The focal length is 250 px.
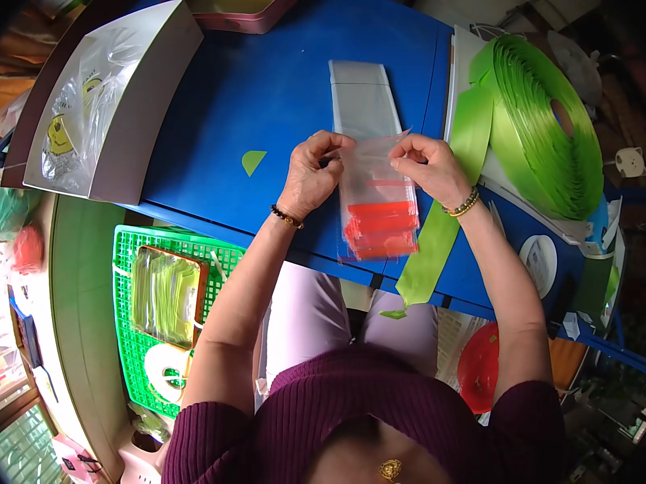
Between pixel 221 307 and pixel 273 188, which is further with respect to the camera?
pixel 273 188

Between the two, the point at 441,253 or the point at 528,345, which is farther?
the point at 441,253

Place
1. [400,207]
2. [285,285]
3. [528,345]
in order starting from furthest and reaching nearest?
[285,285]
[400,207]
[528,345]

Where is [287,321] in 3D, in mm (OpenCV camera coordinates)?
(-66, 150, 451)

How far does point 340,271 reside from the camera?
35.2 cm

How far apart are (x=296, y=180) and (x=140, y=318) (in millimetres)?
553

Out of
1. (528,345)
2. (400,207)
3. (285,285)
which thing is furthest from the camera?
(285,285)

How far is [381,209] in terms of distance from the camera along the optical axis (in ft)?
1.119

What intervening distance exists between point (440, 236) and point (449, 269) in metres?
0.056

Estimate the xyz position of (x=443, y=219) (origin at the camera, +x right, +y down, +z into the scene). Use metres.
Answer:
(0.187, -0.037, 0.354)

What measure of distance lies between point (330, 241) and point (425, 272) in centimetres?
15.6

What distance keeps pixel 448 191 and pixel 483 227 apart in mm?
61

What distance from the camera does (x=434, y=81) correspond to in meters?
0.344

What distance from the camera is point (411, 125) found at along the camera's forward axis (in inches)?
13.67

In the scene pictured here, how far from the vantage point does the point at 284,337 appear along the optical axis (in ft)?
1.490

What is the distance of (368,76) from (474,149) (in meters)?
0.200

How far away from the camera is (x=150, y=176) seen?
32.5 centimetres

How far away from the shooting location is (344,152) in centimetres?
33.5

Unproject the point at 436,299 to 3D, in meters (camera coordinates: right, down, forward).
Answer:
(0.183, 0.092, 0.363)

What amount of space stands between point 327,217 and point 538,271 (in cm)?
44.3

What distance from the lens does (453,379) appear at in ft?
2.053

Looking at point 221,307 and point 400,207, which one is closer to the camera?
point 221,307

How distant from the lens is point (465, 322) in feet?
2.029
